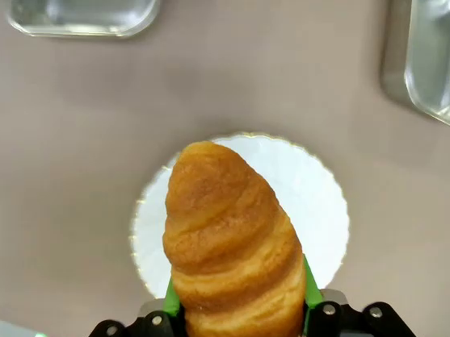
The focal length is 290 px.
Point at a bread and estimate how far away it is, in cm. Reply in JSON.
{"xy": [233, 250], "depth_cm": 9.6}
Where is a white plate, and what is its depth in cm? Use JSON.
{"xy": [309, 192], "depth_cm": 27.5}
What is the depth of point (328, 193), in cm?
27.5
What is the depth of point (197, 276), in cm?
10.0
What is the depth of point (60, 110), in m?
0.238
